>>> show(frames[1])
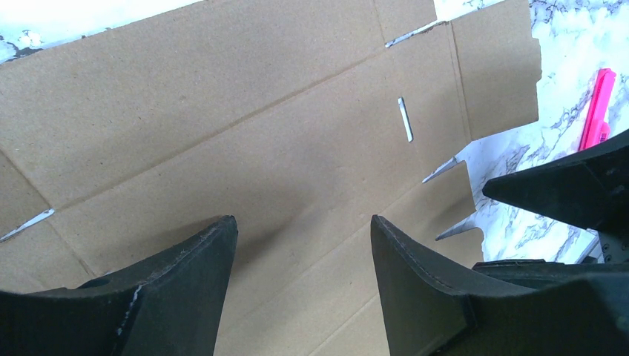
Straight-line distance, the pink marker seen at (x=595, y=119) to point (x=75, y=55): 0.450 metres.
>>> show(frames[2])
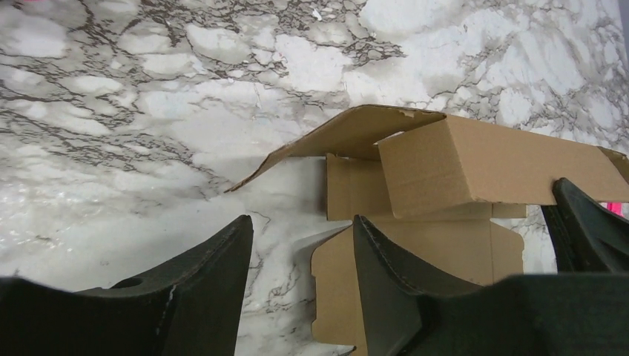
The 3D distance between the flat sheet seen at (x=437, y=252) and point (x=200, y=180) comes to 0.208 metres.
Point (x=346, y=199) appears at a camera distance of 0.238 metres.
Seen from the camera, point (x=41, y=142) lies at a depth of 0.156 metres.
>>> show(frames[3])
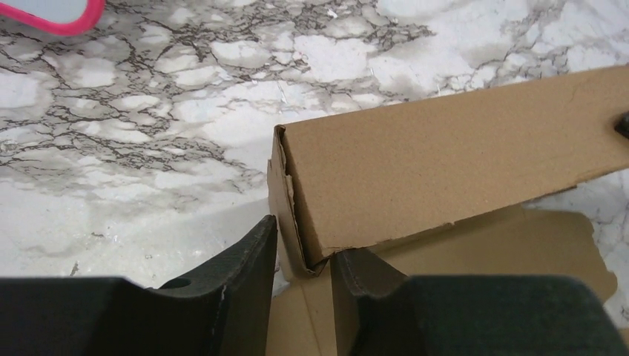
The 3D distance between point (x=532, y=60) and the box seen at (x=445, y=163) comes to 0.250 metres.
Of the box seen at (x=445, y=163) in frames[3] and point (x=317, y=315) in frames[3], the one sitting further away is point (x=317, y=315) in frames[3].
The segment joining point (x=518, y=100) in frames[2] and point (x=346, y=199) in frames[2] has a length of 0.277 metres.
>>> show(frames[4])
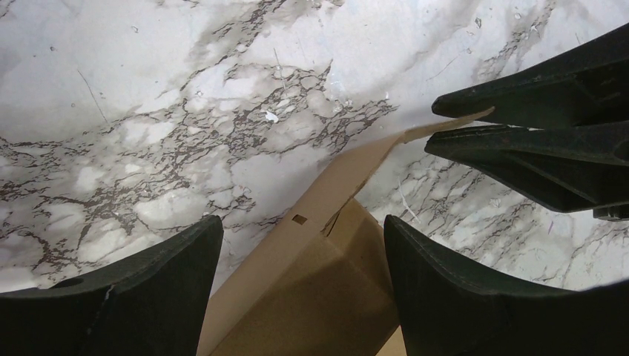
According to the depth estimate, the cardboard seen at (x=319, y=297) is 0.122 metres from the camera.
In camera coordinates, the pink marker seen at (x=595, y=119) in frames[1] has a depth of 0.343 metres.
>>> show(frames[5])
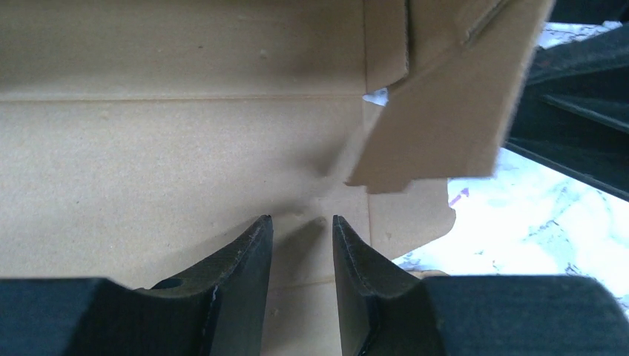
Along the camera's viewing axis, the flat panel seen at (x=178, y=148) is 0.141 metres out.
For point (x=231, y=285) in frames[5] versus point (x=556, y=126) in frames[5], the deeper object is point (x=556, y=126) in frames[5].
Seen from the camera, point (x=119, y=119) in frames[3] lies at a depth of 0.190 metres.
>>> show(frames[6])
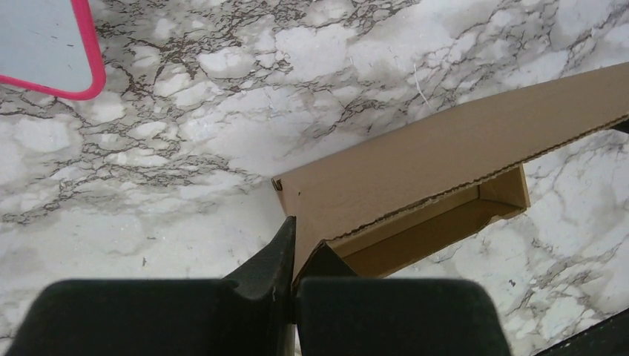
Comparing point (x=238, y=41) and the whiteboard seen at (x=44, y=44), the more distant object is point (x=238, y=41).
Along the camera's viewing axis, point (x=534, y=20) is 0.292 metres out.
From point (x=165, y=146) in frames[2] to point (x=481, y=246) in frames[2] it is 0.293 metres.
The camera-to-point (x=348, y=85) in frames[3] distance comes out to 0.236 metres.
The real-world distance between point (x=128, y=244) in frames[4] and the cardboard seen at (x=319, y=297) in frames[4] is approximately 0.129 metres.
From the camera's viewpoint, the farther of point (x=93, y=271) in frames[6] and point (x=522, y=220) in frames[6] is point (x=522, y=220) in frames[6].
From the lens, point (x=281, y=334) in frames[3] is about 0.174 metres away.
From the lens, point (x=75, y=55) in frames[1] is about 0.112 metres away.
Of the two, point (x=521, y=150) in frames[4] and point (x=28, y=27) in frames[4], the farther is point (x=28, y=27) in frames[4].
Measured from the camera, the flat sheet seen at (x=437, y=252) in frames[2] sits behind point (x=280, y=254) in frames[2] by 0.071 metres.
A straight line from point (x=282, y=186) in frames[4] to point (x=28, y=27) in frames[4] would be 0.163 metres long.
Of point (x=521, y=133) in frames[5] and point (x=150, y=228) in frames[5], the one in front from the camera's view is point (x=521, y=133) in frames[5].
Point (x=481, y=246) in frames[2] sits 0.315 metres from the camera.
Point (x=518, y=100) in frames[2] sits 0.375 metres from the camera.
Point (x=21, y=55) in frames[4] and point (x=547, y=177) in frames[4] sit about 0.284 metres from each other.
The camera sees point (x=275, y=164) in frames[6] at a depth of 0.256 metres.
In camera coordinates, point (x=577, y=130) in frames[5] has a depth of 0.104 metres.
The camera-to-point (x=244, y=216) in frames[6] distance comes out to 0.255 metres.
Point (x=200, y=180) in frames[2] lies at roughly 0.191 metres from the camera.
